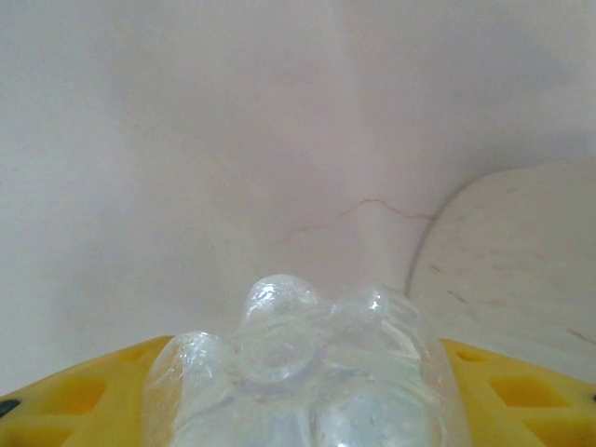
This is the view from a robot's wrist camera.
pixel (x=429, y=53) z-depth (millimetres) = 257
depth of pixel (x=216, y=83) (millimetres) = 197
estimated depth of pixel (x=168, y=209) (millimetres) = 190
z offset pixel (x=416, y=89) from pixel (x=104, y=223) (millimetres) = 75
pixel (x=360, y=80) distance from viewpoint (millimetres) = 234
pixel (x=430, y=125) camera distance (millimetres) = 260
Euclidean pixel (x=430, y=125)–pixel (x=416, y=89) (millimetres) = 27
